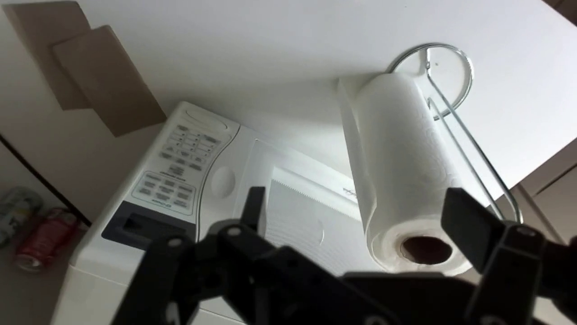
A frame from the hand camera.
How much distance separates the camera from the dark core located at (425, 249), in m?
Answer: approximately 0.306 meters
If I drew a straight line from the surface at (278, 181) to the paper towel located at (401, 149), how long would it be, in m?
Answer: approximately 0.217 meters
If I'm looking through this camera, how far away is the paper towel located at (401, 149), in m?
Answer: approximately 0.342 meters
i need the depth for the surface at (248, 109)
Answer in m.
Answer: approximately 0.533 meters
Nearer to camera: the surface at (278, 181), or the surface at (69, 182)?
Answer: the surface at (278, 181)
